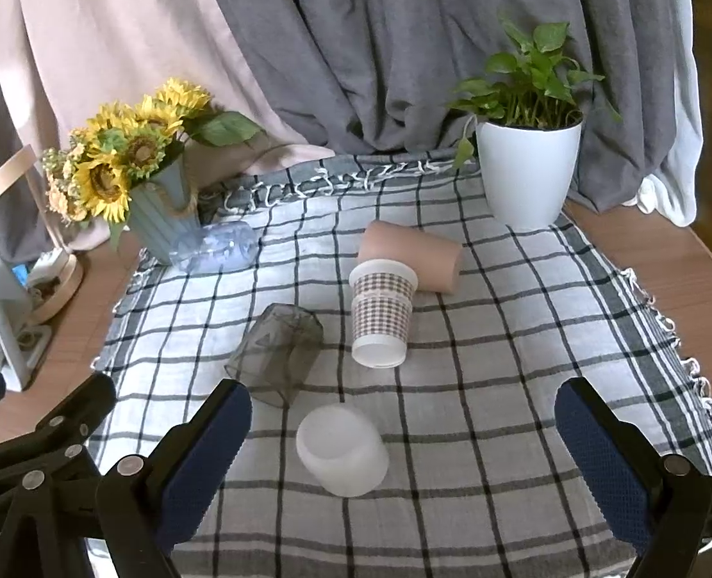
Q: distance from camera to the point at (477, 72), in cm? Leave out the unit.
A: 54.1
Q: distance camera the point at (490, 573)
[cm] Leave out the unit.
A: 22.6
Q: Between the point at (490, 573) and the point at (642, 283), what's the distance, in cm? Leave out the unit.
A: 36.9
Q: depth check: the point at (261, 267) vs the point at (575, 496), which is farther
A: point at (261, 267)
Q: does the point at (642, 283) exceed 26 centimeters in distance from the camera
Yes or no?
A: yes
